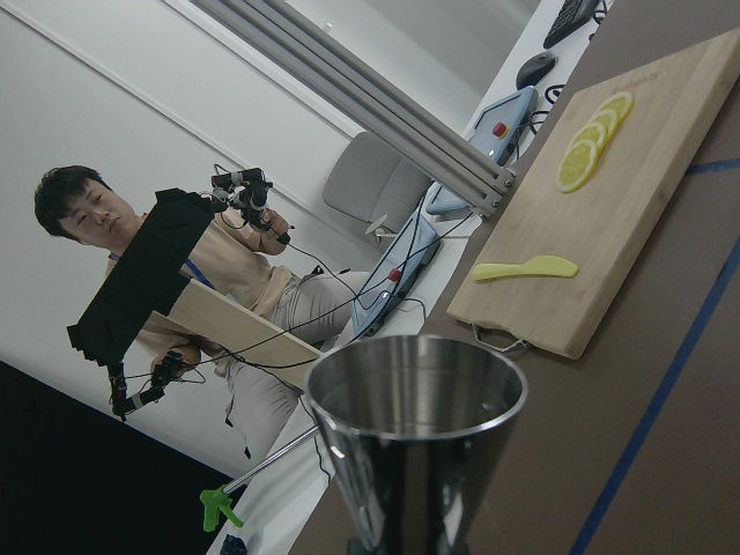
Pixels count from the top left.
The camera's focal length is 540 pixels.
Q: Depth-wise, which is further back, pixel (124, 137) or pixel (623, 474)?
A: Pixel (124, 137)
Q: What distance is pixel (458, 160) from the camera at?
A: 70 centimeters
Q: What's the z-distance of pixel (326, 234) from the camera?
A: 265 centimeters
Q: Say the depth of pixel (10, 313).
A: 224 centimeters
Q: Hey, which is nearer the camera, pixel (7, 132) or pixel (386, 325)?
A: Pixel (386, 325)
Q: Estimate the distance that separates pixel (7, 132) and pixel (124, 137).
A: 45 centimeters
